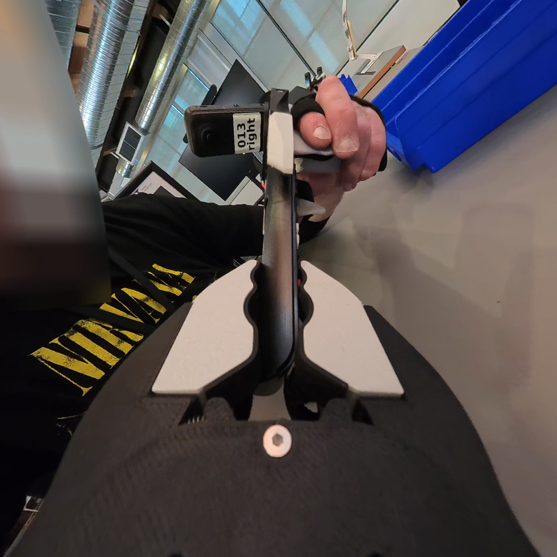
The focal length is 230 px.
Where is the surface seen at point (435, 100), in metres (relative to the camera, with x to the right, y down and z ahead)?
(0.184, -0.209, 0.274)

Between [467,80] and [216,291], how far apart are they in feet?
1.20

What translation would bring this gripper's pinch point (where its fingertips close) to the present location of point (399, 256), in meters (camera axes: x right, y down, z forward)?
(0.149, -0.018, 0.143)

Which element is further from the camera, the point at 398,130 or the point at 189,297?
the point at 189,297

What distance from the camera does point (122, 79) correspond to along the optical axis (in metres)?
2.90

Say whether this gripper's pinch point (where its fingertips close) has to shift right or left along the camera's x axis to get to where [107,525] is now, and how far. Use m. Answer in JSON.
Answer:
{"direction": "left", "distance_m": 0.028}

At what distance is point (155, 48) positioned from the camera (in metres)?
3.63

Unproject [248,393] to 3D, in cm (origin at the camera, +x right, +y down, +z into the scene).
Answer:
(-1.0, 3.7, 7.5)

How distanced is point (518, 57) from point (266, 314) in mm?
385

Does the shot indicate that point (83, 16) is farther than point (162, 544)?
Yes

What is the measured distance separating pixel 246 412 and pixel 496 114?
1.615 ft

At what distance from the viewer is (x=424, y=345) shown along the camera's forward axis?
0.20 meters

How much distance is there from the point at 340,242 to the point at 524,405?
1.052 feet

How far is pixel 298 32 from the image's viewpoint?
3.71m

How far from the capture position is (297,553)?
36 mm

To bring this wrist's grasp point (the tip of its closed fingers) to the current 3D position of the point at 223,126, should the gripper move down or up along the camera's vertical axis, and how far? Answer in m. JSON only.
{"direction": "up", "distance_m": 0.148}

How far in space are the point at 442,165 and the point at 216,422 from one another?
411 mm

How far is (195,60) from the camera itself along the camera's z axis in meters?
3.88

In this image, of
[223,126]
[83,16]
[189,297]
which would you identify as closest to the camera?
[223,126]

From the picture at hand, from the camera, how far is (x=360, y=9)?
3492 mm

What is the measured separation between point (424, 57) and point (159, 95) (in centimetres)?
496.5

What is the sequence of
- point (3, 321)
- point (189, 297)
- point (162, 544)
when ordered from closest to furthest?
1. point (162, 544)
2. point (3, 321)
3. point (189, 297)

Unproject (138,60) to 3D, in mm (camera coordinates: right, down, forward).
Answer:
(-2228, -3475, 3720)

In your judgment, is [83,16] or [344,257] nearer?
[344,257]

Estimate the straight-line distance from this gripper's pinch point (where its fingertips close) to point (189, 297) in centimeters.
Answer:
32.6

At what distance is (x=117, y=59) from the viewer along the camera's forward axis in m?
2.60

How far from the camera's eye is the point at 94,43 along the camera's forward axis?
246.0 centimetres
